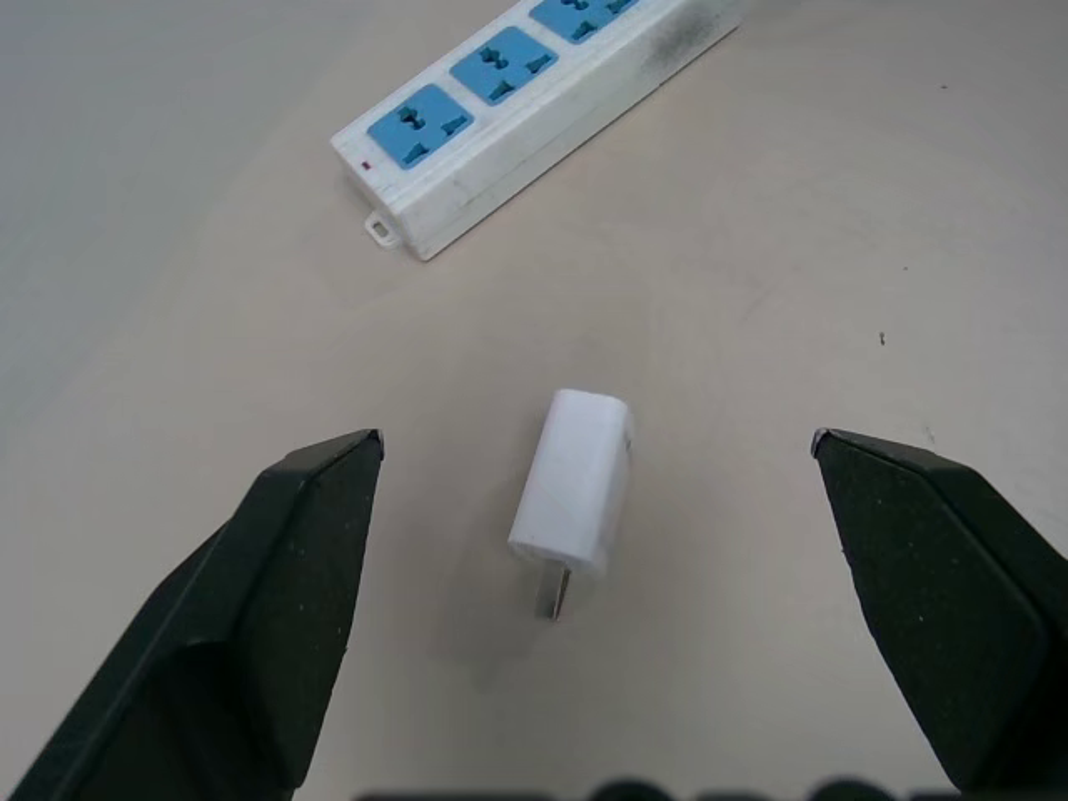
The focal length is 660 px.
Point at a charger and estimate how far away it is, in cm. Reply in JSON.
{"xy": [576, 478], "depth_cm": 17.0}
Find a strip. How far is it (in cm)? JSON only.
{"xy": [526, 109], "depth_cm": 24.3}
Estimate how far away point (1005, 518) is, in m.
0.069
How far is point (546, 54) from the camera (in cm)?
25.0
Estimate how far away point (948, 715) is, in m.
0.071
